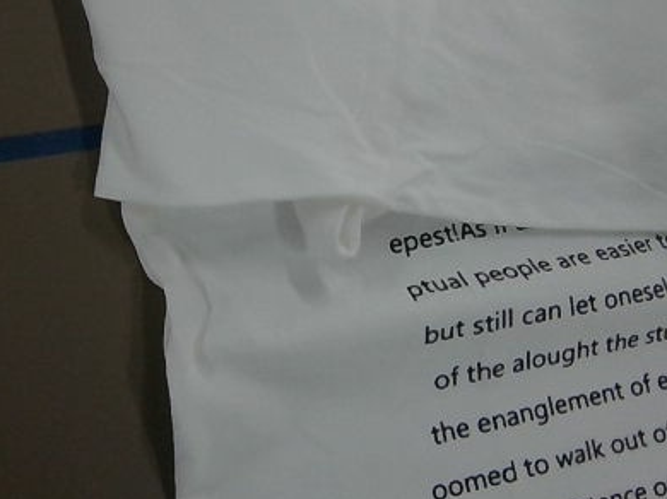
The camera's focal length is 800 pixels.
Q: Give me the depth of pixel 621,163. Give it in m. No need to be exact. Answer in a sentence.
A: Pixel 621,163 appears at a camera distance of 0.39 metres.
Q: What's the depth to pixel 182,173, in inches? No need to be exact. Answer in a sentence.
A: From where the picture was taken, pixel 182,173 is about 12 inches away.
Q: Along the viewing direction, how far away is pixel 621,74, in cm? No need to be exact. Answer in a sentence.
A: Seen from the camera, pixel 621,74 lies at a depth of 40 centimetres.
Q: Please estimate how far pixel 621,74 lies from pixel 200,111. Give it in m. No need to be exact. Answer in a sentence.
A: Pixel 621,74 and pixel 200,111 sit about 0.21 metres from each other.
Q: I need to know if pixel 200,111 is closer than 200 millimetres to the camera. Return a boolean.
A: False
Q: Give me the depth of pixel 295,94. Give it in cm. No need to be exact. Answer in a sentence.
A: Pixel 295,94 is at a depth of 34 centimetres.
